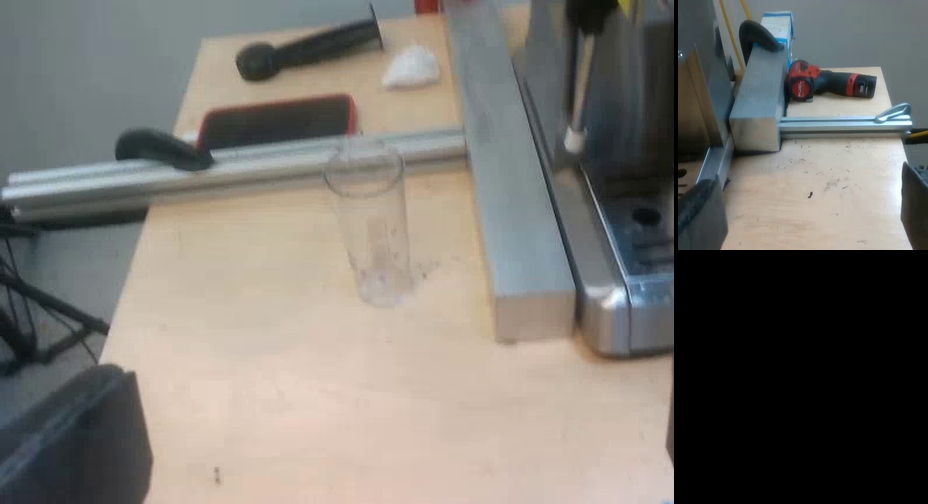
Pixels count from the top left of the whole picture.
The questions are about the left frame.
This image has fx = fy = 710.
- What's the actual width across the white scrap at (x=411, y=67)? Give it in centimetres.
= 5.2
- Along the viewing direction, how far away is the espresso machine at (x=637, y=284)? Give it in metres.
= 0.425
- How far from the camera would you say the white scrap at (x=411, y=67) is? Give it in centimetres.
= 68.1
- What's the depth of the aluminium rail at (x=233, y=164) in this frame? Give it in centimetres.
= 60.1
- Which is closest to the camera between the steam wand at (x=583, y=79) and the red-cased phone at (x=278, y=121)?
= steam wand
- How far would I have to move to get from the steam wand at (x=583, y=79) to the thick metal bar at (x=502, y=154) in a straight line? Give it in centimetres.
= 9.8
